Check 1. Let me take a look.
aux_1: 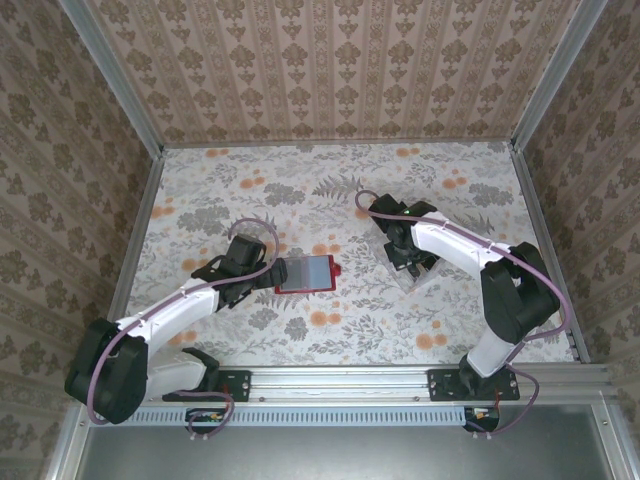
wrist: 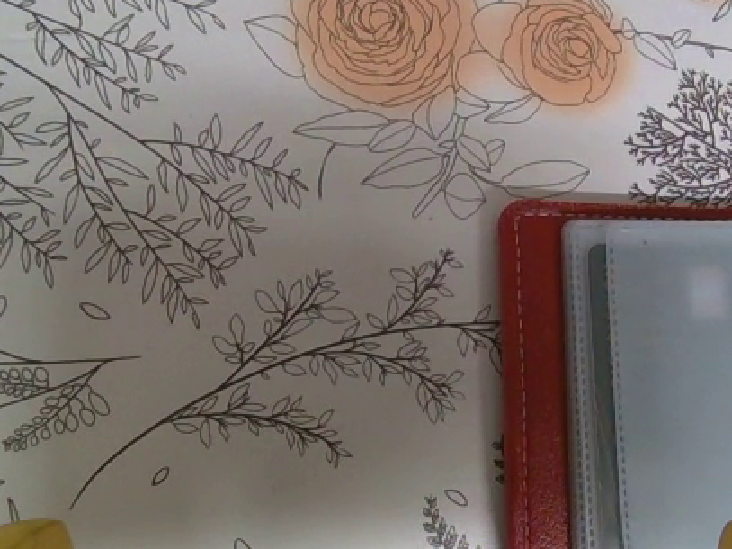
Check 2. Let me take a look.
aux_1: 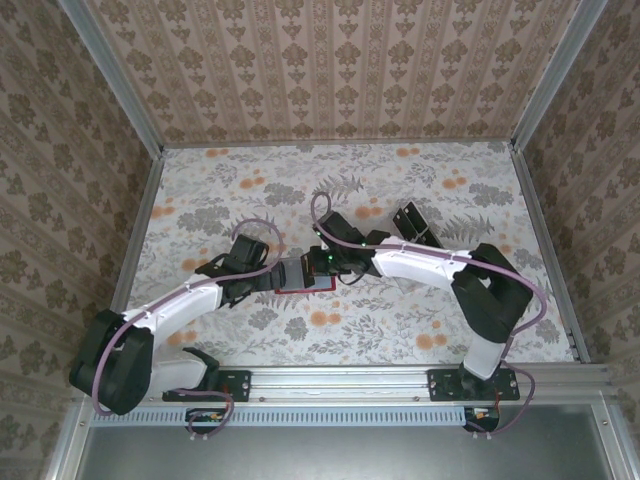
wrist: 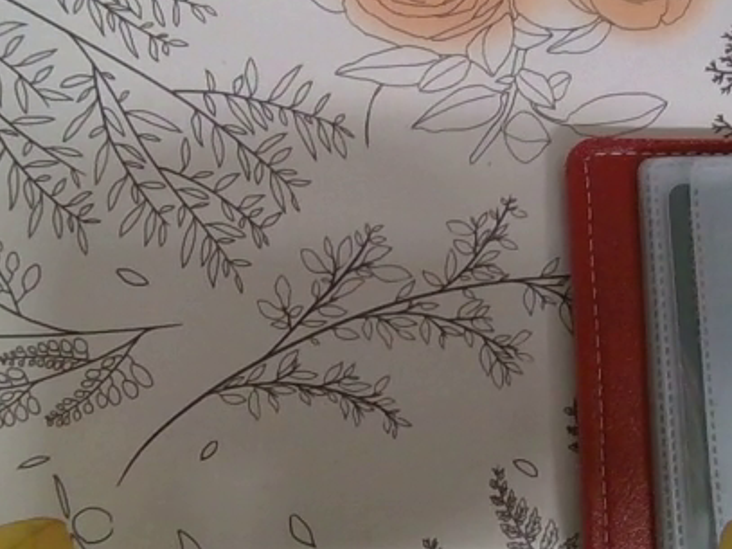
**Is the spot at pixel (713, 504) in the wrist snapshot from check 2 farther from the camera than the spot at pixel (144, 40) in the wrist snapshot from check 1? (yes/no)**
no

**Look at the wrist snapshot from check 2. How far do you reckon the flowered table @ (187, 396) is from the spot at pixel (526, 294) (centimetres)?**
6.5 centimeters

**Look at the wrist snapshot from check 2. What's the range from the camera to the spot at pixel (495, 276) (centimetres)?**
13.1 centimeters

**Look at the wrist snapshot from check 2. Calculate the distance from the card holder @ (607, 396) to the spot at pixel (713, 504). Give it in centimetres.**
2.7 centimeters

